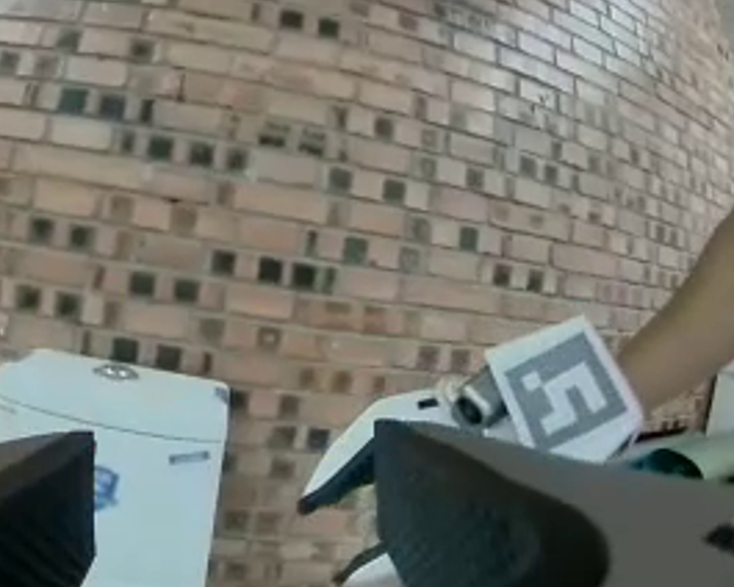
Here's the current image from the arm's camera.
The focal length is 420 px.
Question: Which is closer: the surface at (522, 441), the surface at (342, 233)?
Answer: The surface at (522, 441).

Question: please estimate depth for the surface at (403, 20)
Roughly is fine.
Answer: 787 millimeters.

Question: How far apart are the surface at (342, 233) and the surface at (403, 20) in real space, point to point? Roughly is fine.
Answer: 478 millimeters.

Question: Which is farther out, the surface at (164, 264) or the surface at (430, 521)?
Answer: The surface at (164, 264).

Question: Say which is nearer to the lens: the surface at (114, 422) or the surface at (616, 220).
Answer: The surface at (114, 422).

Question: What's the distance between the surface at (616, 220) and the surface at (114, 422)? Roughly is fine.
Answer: 1184 millimeters.

